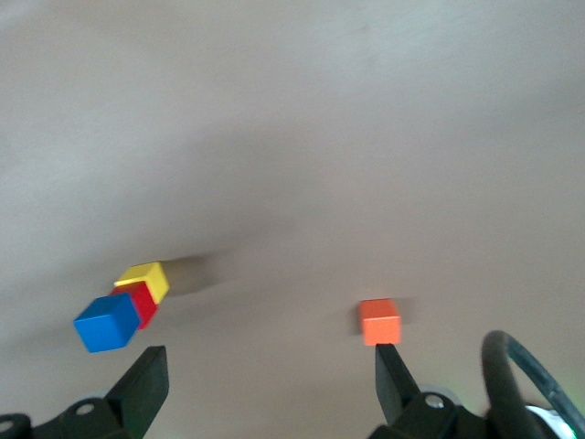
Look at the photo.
Is the red block at (x=142, y=302) right of the gripper or left of it?
I'm going with left.
Tell me the distance from the viewpoint to the red block at (x=142, y=302).
48.4 cm from the camera.
